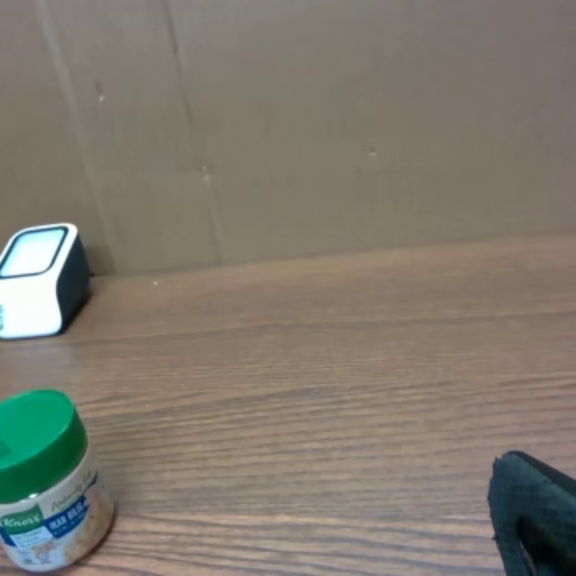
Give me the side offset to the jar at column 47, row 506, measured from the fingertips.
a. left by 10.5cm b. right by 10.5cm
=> a
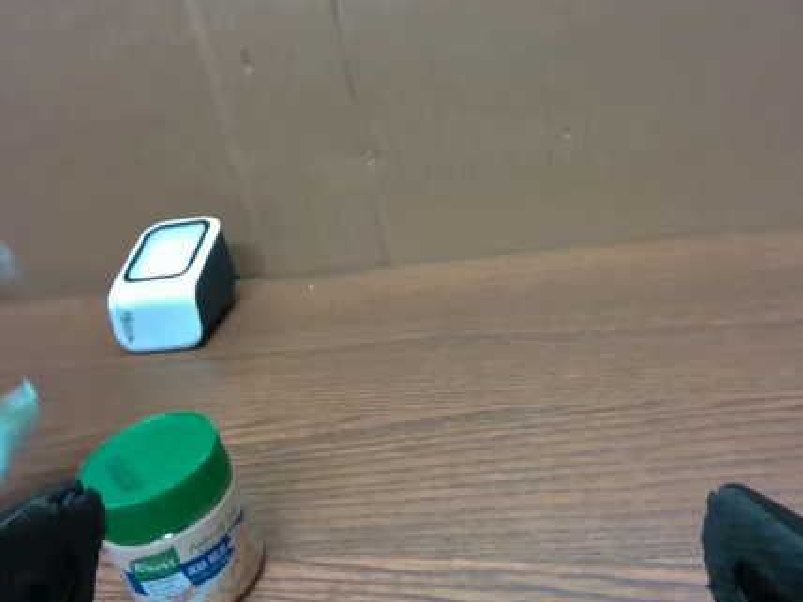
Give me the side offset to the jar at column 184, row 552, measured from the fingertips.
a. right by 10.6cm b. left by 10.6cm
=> b
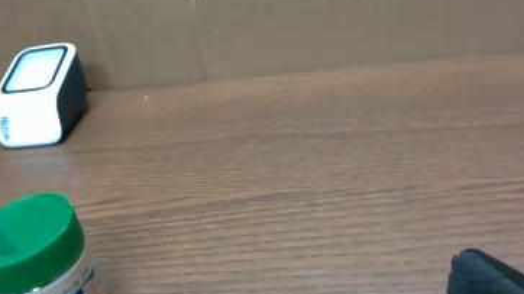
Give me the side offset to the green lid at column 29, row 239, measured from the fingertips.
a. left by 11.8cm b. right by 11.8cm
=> a
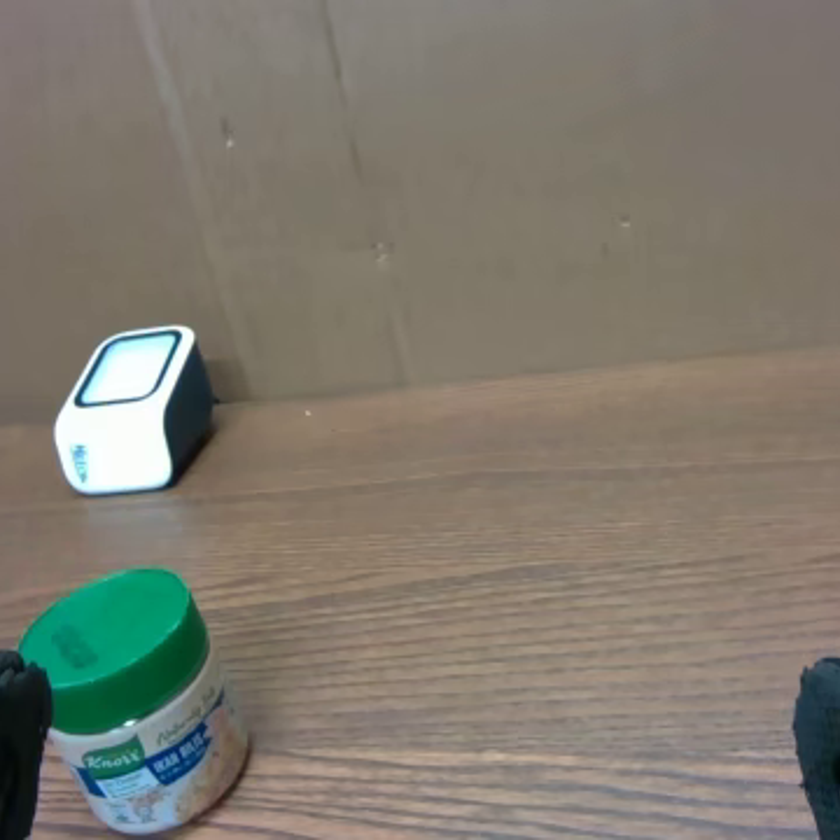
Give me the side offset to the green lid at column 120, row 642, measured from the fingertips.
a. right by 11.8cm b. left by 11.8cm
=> b
